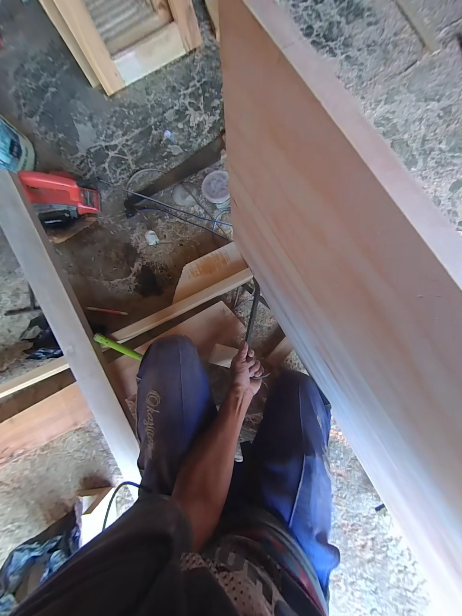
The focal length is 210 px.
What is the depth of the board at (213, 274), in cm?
64.9
